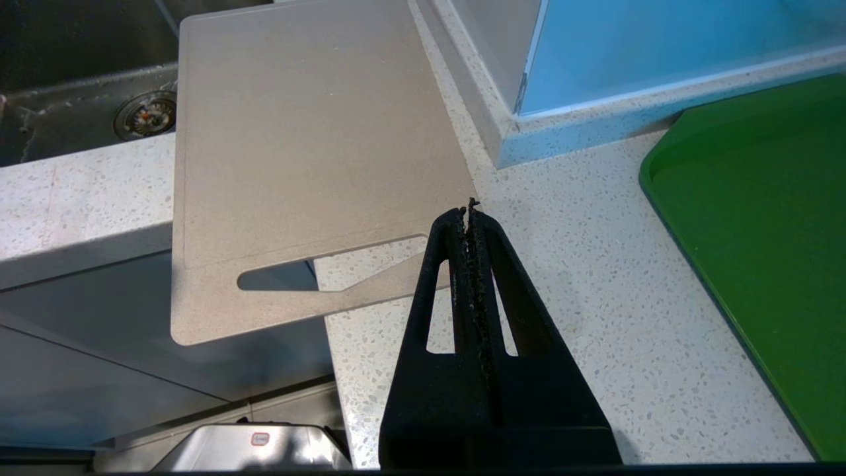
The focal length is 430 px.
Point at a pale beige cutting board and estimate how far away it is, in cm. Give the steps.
Location: (304, 145)
Edge pixels: (174, 183), (456, 139)
Span in the image = sqrt((456 - 174)^2 + (183 - 139)^2) = 285 px
Physical span: about 25.2 cm
Distance from the camera = focal length * physical span / span in the image = 430 * 25.2 / 285 = 38.0 cm
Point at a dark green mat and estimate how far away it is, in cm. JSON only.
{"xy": [767, 232], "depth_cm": 34.8}
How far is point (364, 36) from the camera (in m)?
0.449
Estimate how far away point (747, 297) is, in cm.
32.1
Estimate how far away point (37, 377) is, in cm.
58.2
